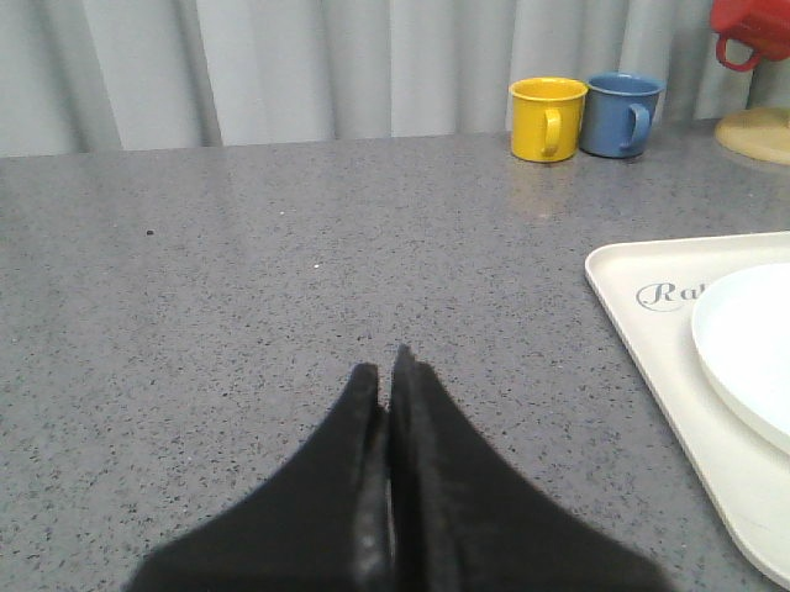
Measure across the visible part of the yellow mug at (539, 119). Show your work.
Real size ≈ 6.5 cm
Opposite edges: (514, 119), (580, 119)
Size in pixels = 580 − 514 = 66 px
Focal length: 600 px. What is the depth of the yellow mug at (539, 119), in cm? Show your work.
Distance from the camera = focal length × real size ÷ size in pixels = 600 × 6.5 ÷ 66 = 59.1 cm
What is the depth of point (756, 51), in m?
0.578
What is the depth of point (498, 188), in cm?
57.8
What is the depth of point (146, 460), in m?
0.314
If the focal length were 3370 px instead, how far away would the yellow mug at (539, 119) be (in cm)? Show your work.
Distance from the camera = focal length × real size ÷ size in pixels = 3370 × 6.5 ÷ 66 = 331.9 cm
